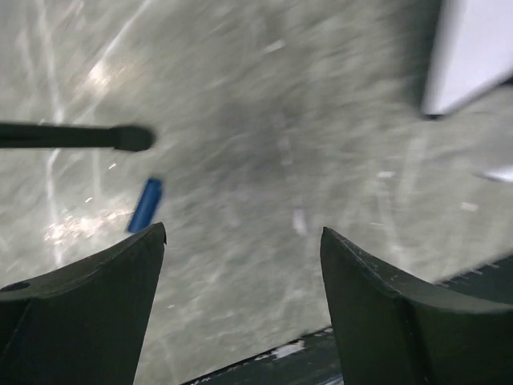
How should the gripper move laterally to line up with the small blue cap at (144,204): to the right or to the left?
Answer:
Left
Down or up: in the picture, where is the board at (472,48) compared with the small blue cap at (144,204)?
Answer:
Up
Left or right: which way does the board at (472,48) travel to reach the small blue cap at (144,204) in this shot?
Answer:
Left
